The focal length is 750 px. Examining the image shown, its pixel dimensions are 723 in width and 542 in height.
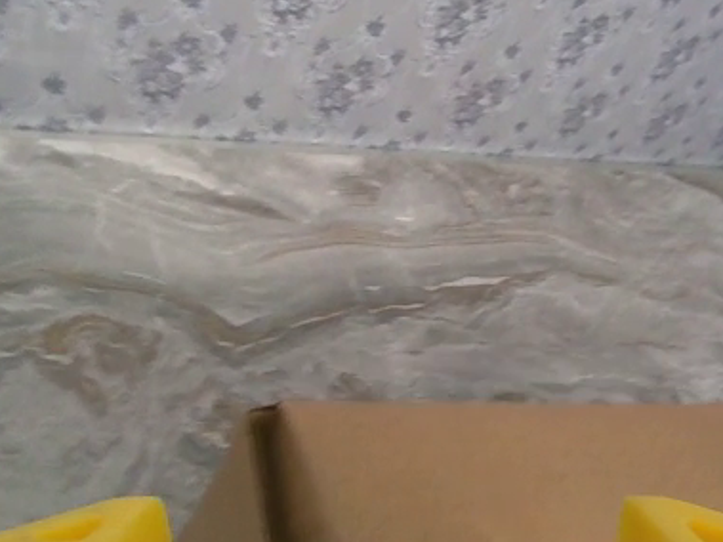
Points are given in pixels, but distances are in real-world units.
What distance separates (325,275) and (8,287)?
0.521 feet

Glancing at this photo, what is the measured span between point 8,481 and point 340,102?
0.307 meters

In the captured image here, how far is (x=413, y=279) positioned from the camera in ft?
1.449

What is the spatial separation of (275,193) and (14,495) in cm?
22.1

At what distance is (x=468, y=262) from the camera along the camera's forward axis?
47.4 centimetres

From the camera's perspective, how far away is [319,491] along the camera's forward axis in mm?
136

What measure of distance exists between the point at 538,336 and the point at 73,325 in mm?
268

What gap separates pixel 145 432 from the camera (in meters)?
0.311

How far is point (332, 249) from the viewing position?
42.9 cm

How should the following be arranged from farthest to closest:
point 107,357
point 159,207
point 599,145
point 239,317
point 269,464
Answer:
1. point 599,145
2. point 159,207
3. point 239,317
4. point 107,357
5. point 269,464

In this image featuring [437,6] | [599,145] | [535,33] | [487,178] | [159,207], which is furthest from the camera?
[599,145]

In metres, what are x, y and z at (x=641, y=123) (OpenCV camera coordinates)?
(0.251, -0.132, 0.660)

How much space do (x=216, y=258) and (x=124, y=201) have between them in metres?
0.055

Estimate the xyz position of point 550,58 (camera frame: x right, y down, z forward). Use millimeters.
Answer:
(138, -155, 538)

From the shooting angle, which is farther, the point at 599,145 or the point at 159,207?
the point at 599,145

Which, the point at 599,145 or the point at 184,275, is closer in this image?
the point at 184,275

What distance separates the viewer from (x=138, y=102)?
42.7cm

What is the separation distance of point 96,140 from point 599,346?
327 mm

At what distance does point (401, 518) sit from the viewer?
137 mm

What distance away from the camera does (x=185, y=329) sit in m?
0.352

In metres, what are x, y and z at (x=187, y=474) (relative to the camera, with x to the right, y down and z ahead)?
(-0.070, 0.083, 0.307)

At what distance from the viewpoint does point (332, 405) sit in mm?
156

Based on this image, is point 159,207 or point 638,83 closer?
point 159,207
